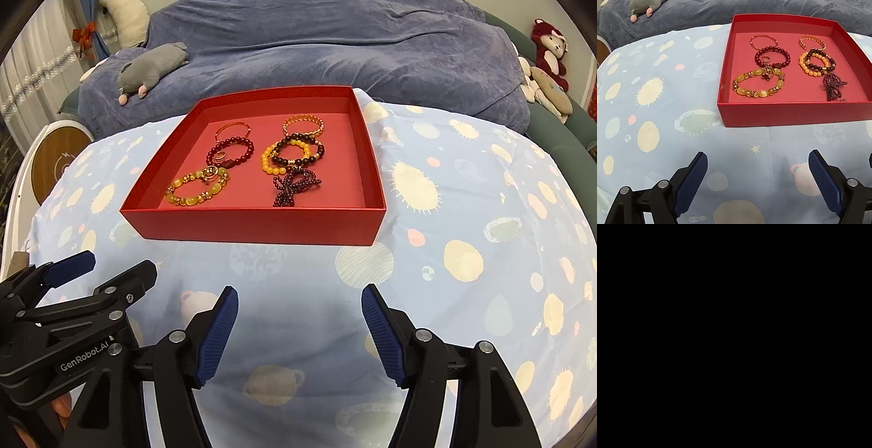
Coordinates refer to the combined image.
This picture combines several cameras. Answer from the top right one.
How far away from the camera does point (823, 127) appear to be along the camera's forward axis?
17.4 cm

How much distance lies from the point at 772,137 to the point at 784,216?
0.311 ft

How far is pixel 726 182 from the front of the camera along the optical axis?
0.156m

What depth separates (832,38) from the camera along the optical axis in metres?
0.279

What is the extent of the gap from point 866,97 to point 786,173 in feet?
0.634

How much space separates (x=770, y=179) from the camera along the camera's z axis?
0.497 feet

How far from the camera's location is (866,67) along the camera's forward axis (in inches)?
7.09

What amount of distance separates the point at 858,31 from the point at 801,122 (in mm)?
937

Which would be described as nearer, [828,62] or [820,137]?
[820,137]

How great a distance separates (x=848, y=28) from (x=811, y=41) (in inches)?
27.02

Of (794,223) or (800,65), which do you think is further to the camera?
(800,65)

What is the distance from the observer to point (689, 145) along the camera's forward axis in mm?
185

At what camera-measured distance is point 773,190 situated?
0.473 ft

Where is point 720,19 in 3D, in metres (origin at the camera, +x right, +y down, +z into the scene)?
(-0.091, -0.490, 0.702)

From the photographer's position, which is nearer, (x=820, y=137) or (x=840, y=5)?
(x=820, y=137)

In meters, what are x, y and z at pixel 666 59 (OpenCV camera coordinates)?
(-0.150, -0.110, 0.291)

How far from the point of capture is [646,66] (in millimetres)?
295
